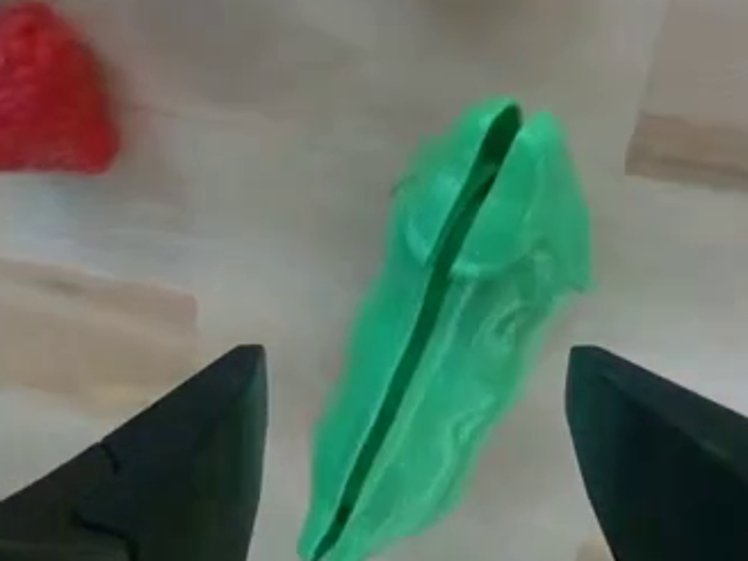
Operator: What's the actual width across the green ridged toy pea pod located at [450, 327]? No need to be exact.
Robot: Around 3 centimeters across.
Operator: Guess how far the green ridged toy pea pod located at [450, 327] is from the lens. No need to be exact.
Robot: I'd estimate 11 centimeters.
